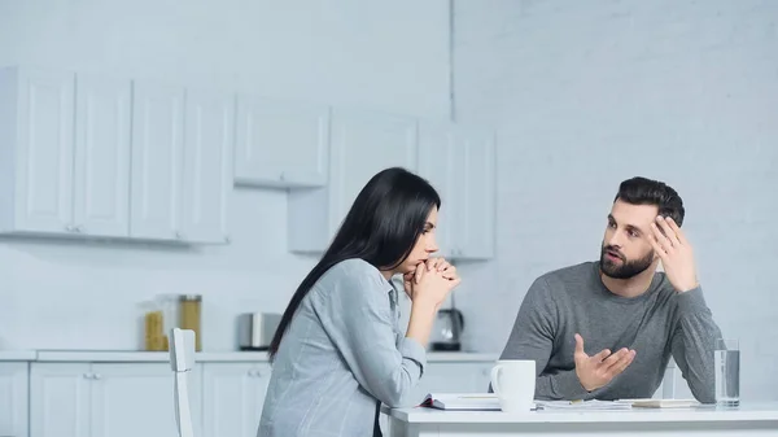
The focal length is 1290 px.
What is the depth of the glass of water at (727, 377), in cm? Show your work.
Opposite edges: (727, 339), (727, 407)
Physical size: about 14.8 cm
Size in pixels = 407 - 339 = 68 px
Distance from the camera = focal length * physical size / size in pixels = 1290 * 14.8 / 68 = 280.8 cm
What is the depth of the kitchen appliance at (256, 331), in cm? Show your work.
Opposite edges: (237, 318), (281, 318)
Physical size: about 20.1 cm
Size in pixels = 281 - 237 = 44 px
Distance from the camera = focal length * physical size / size in pixels = 1290 * 20.1 / 44 = 589.3 cm
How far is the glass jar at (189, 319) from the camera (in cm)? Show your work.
Opposite edges: (195, 295), (195, 351)
Physical size: about 24.6 cm
Size in pixels = 351 - 295 = 56 px
Distance from the camera = focal length * physical size / size in pixels = 1290 * 24.6 / 56 = 566.7 cm
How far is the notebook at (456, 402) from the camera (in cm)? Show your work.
Opposite edges: (422, 402), (499, 402)
Physical size: about 15.7 cm
Size in pixels = 499 - 422 = 77 px
Distance from the camera = focal length * physical size / size in pixels = 1290 * 15.7 / 77 = 263.0 cm
